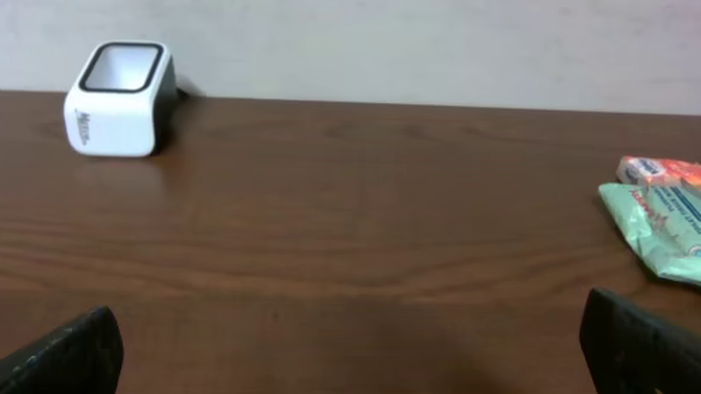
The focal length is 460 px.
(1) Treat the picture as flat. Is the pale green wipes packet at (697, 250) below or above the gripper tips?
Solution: The pale green wipes packet at (697, 250) appears above the gripper tips in the picture.
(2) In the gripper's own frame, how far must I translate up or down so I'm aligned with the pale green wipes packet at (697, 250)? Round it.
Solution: Move 0.11 meters down.
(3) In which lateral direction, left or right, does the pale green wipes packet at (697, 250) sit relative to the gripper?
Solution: Easy: right.
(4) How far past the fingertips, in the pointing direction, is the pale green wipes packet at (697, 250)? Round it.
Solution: About 0.20 meters.
